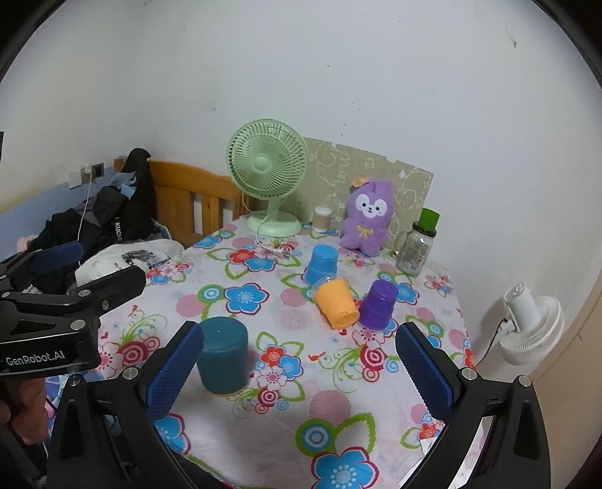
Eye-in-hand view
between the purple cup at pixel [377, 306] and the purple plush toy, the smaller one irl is the purple cup.
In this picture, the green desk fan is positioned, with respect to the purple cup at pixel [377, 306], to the left.
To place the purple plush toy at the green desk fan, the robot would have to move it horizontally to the left in the image.
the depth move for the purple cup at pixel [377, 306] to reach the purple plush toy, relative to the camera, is farther
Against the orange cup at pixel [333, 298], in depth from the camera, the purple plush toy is farther.
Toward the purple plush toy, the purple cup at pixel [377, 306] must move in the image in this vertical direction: up.
